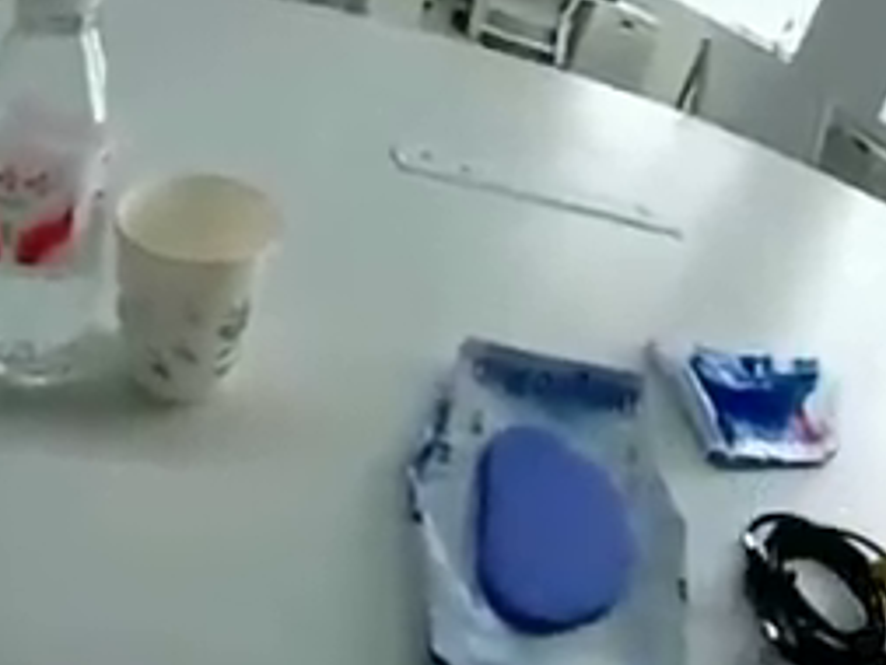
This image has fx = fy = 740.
What's the overall length of the paper cup @ 183,351? Reply in plain English. The true length of the paper cup @ 183,351, not its pixel size, is 94 mm.
